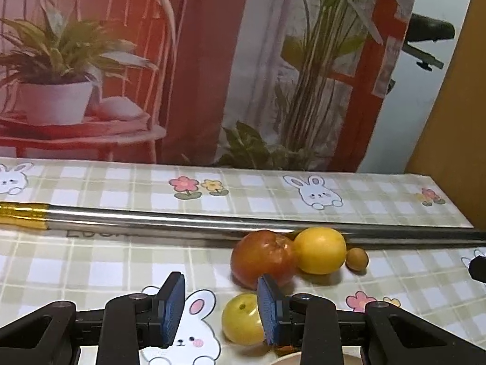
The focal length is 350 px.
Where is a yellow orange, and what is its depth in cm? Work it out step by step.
Location: (319, 250)
Edges: (317, 227), (325, 275)
Apparent size = sqrt((325 - 317)^2 + (275 - 227)^2) = 49 px
Actual size ≈ 5.4 cm
Depth = focal length * actual size / apparent size = 350 * 5.4 / 49 = 38.6 cm
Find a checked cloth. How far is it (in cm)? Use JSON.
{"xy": [48, 255], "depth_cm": 33.6}
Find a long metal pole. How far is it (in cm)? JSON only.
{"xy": [179, 218], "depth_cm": 38.2}
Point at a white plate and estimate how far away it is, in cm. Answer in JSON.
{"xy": [275, 363], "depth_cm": 25.9}
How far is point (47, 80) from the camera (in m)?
0.54
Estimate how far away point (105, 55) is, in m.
0.55
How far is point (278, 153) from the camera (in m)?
0.76
